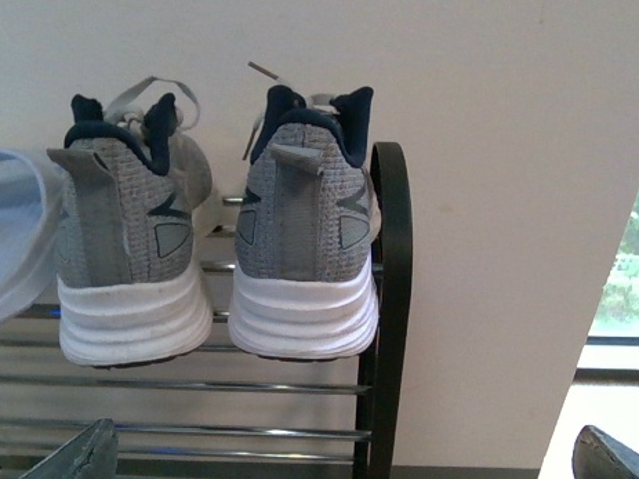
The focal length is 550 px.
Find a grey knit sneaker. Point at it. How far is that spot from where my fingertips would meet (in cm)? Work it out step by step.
Where the fingertips would meet: pixel (344, 439), depth ≈ 10.0 cm
Grey knit sneaker: pixel (133, 298), depth ≈ 27.4 cm
Forward = object depth − fingertip depth = 27.4 − 10.0 = 17.4 cm
Right of the fingertips ≈ -9.2 cm
Down from the fingertips ≈ -3.1 cm
Distance = √(forward² + right² + down²) = √(17.4² + (-9.2)² + (-3.1)²) = 19.9 cm
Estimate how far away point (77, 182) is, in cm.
25.1
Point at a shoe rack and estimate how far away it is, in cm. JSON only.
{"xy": [358, 454], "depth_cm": 60.1}
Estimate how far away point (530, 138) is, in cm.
46.8
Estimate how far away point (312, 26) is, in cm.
42.0
